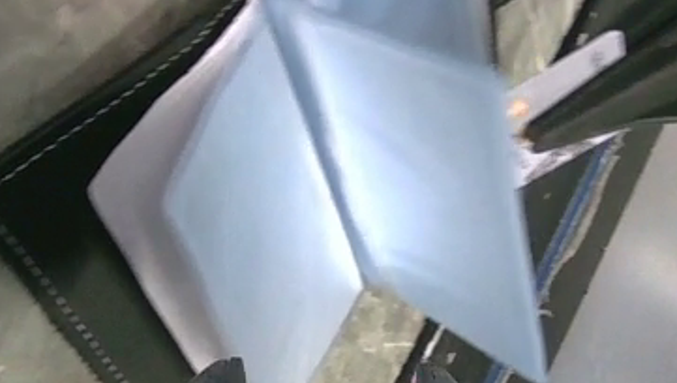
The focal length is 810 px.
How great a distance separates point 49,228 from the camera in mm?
160

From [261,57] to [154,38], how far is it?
2.7 centimetres

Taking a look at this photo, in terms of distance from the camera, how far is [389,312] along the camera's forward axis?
0.875ft

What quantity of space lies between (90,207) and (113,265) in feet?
0.05

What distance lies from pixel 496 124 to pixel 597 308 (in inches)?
10.77

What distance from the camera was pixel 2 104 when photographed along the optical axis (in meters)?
0.15

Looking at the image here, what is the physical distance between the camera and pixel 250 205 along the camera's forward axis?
7.77 inches

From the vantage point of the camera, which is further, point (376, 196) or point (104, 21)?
point (376, 196)

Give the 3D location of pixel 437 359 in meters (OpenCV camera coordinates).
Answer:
(0.038, 0.064, 0.302)

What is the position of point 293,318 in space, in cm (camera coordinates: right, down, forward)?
(-1.2, 3.5, 22.2)

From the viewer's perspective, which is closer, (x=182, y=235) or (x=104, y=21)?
(x=104, y=21)

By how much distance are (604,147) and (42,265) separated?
263mm

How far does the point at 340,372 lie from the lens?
0.26 m

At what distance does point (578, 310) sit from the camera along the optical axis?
39.3 centimetres

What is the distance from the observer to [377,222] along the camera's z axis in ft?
0.71

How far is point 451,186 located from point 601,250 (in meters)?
0.23

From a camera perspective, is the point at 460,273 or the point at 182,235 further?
the point at 460,273

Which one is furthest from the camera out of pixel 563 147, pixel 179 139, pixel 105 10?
pixel 563 147

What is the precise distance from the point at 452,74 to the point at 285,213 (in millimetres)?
62

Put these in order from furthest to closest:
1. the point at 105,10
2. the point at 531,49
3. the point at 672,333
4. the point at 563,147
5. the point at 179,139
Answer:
the point at 672,333, the point at 531,49, the point at 563,147, the point at 179,139, the point at 105,10

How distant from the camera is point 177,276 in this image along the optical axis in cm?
19.0

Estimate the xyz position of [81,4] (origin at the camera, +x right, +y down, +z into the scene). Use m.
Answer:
(-0.047, -0.034, 0.155)

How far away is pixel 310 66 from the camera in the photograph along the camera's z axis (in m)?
0.19
